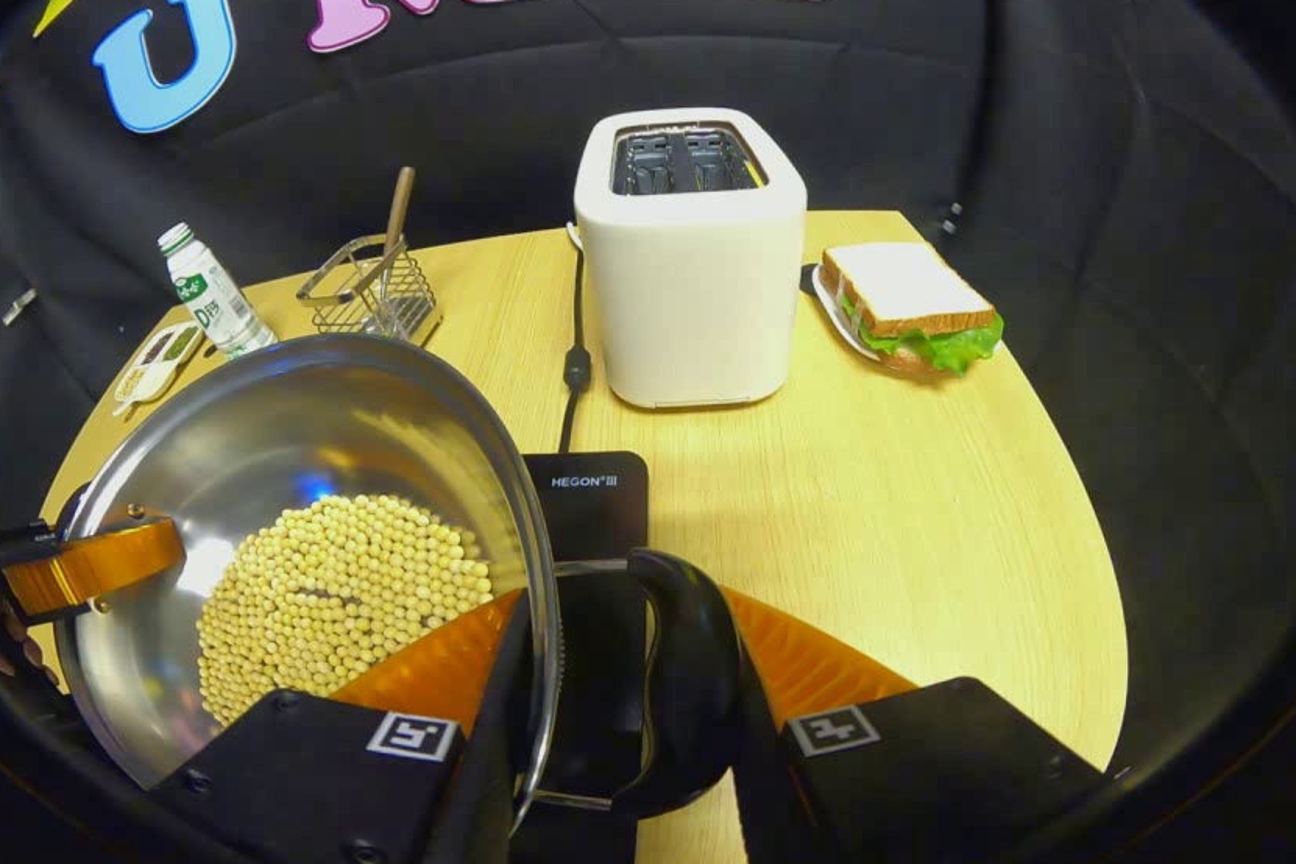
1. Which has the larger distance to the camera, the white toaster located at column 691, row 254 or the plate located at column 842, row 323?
the plate
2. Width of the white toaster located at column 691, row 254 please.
about 11.0cm
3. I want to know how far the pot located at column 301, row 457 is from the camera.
about 20.8cm
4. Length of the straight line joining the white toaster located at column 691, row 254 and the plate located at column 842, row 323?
about 17.3cm
